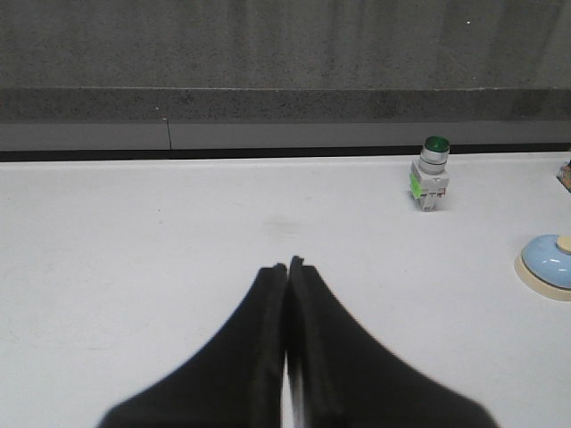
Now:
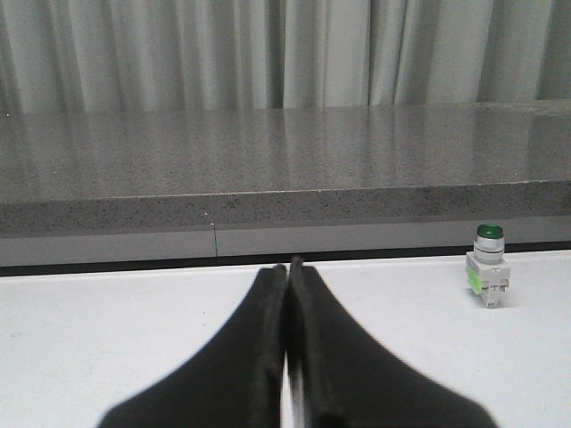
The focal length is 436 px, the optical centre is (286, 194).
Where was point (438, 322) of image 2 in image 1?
[377, 224]
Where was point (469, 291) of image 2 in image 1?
[409, 193]
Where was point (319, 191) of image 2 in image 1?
[276, 90]
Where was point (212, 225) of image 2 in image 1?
[165, 120]
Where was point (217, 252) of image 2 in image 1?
[169, 146]
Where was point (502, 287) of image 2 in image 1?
[439, 194]
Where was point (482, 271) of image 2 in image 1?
[423, 180]
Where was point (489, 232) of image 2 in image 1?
[436, 145]
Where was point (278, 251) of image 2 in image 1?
[232, 147]
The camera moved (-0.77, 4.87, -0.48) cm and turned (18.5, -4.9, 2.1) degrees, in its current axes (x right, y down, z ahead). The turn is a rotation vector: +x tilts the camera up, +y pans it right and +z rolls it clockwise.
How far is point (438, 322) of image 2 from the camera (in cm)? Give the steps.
Same point in image 1: (377, 224)
Lens distortion: small
With the camera's turn undone = (377, 224) rotated by (-18.5, 4.9, -2.1) degrees = (430, 372)
Disparity in y = 372 - 322 = 50 px
Pixels from centre = 372 - 194 = 178 px
Depth = (focal length · move down - pixels from centre · move ahead) / disparity = (436 · 4.87 - 178 · (-0.48)) / 50 = (2123.32 - (-85.44)) / 50 = 2208.76 / 50 = 44.2 cm
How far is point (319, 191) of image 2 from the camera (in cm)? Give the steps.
Same point in image 1: (276, 90)
Lens distortion: small
With the camera's turn undone = (276, 90) rotated by (-18.5, 4.9, -2.1) degrees = (312, 233)
Disparity in y = 233 - 191 = 42 px
Pixels from centre = 233 - 194 = 39 px
Depth = (focal length · move down - pixels from centre · move ahead) / disparity = (436 · 4.87 - 39 · (-0.48)) / 42 = (2123.32 - (-18.72)) / 42 = 2142.04 / 42 = 51.0 cm
